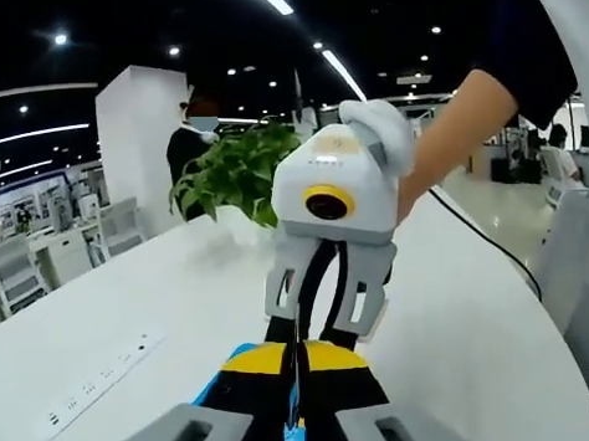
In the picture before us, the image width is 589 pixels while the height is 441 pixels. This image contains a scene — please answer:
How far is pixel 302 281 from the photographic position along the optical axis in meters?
0.166

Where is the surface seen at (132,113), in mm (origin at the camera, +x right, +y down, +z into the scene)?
(-1914, -1274, 2492)

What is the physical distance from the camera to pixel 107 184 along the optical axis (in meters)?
2.945

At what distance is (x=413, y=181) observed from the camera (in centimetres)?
21.0

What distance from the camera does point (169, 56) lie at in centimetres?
285.6

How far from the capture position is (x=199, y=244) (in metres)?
0.821

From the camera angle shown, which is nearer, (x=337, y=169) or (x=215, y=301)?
(x=337, y=169)

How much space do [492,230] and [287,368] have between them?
3267 mm

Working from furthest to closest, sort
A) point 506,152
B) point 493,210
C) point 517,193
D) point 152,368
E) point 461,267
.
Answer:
point 506,152, point 517,193, point 493,210, point 461,267, point 152,368

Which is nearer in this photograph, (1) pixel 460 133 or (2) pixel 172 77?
(1) pixel 460 133

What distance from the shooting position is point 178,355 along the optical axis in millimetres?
305

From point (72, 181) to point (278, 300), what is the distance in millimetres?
5992

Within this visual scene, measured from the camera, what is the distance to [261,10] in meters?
2.409

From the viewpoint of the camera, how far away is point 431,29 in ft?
9.698

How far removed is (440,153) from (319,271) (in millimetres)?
157

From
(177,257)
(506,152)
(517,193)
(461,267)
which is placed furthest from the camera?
(506,152)

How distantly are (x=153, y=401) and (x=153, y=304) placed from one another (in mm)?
265

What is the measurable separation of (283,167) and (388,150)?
0.188ft

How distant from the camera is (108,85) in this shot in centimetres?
258.4

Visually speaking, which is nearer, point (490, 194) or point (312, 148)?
point (312, 148)

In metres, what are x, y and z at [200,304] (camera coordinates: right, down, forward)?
(-0.172, 0.154, 0.442)

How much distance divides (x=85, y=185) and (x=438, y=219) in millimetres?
6047

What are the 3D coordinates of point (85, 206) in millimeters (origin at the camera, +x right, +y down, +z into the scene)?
(-2649, -186, 2546)
